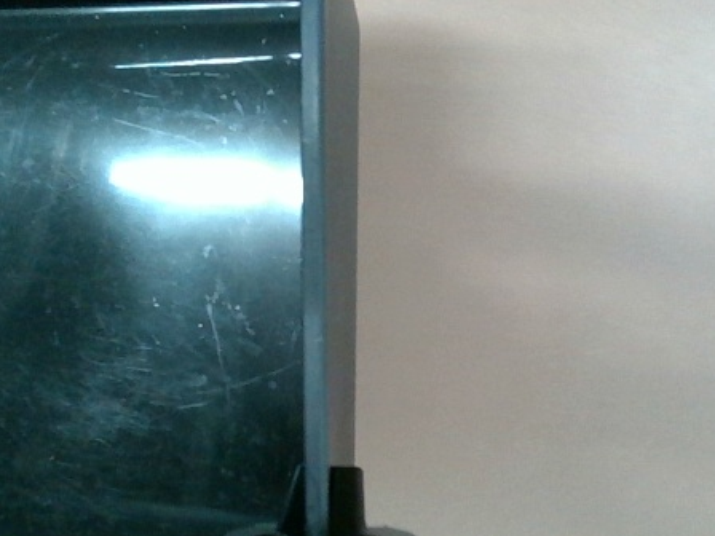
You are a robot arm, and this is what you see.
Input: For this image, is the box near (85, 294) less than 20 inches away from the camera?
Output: yes
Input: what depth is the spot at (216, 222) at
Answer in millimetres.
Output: 205 millimetres
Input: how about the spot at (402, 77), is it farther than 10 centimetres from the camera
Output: yes
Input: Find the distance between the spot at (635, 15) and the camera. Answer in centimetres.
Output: 26.1 centimetres
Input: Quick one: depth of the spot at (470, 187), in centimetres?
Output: 28.4 centimetres
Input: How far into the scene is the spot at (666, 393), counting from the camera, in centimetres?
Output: 31.0 centimetres
